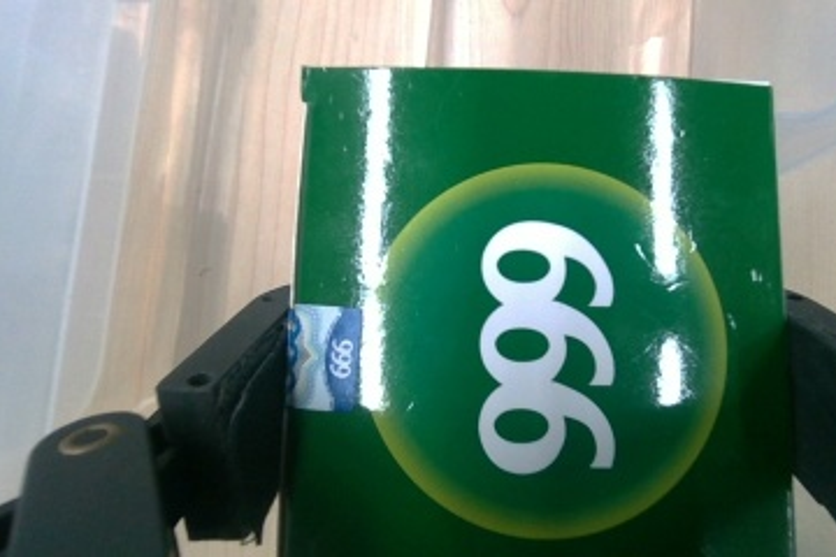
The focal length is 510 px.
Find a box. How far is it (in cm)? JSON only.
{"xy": [537, 314], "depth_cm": 7.6}
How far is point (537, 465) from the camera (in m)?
0.074
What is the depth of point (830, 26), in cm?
18.7
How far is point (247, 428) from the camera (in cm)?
6.9
